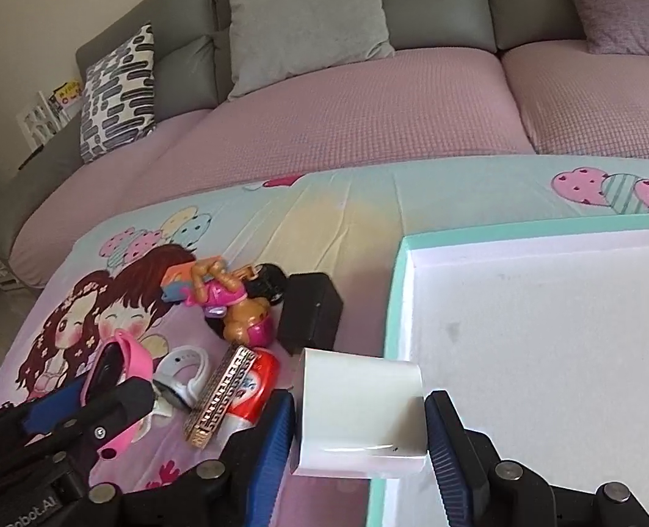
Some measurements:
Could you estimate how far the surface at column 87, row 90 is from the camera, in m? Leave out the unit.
1.022
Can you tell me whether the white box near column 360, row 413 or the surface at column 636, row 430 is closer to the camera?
white box near column 360, row 413
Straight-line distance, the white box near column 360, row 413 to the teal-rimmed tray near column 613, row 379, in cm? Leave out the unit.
16.4
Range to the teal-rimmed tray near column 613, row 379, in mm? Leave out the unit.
160
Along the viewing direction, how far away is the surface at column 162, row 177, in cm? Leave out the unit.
65.0
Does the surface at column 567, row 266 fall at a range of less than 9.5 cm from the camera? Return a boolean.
false
